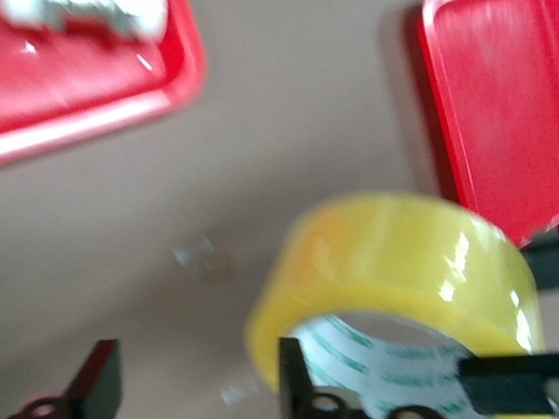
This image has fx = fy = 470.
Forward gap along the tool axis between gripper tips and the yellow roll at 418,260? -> about 5.1 centimeters
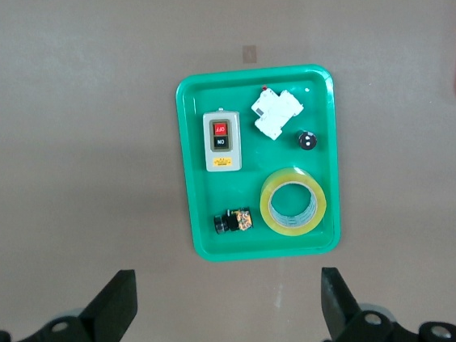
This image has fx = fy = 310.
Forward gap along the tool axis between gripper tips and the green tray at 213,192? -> about 40.6 centimeters
